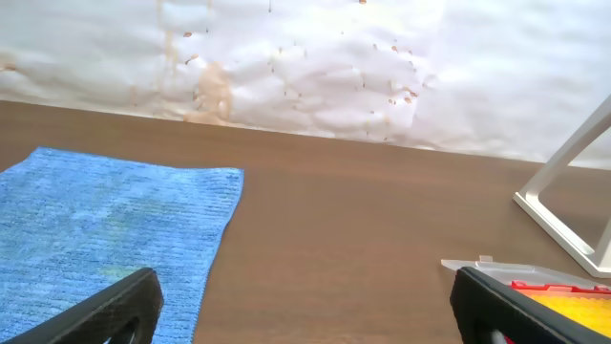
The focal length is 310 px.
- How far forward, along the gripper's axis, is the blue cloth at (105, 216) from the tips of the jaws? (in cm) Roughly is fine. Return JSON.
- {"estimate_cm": 20}
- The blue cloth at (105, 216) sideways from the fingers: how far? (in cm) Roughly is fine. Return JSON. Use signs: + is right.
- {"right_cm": -23}
